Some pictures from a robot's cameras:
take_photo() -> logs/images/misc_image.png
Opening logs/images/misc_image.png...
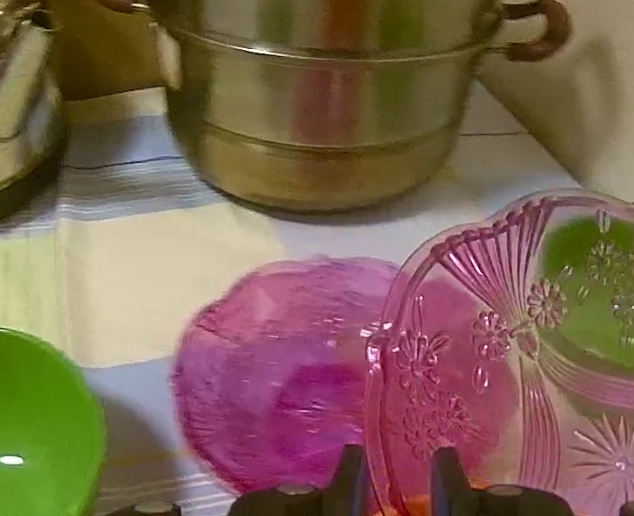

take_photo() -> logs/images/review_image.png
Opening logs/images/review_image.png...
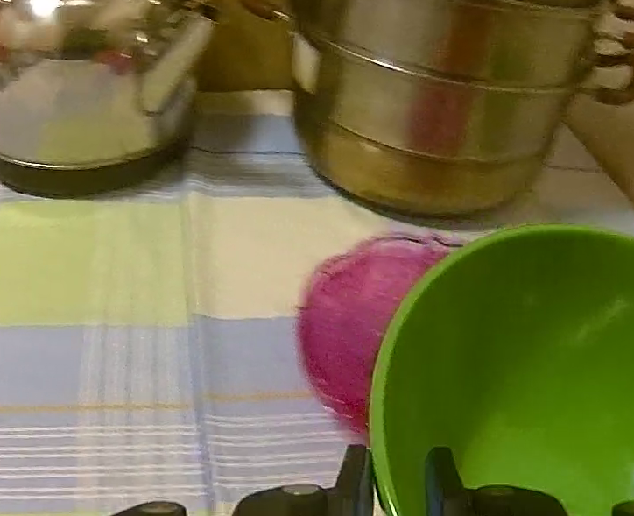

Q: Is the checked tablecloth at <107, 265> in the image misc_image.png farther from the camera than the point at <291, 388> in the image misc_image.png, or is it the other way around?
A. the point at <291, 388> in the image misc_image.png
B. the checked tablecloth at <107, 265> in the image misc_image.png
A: B. the checked tablecloth at <107, 265> in the image misc_image.png
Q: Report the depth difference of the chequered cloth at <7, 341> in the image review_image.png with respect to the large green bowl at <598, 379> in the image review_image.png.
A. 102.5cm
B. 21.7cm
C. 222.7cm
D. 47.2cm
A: B. 21.7cm
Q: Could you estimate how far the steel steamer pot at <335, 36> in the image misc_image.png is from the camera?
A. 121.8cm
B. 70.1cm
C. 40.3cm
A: C. 40.3cm
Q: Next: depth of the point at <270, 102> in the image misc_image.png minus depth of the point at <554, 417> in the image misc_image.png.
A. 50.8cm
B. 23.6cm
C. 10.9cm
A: B. 23.6cm
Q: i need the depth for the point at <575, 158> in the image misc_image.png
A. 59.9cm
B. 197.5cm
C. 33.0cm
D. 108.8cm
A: A. 59.9cm
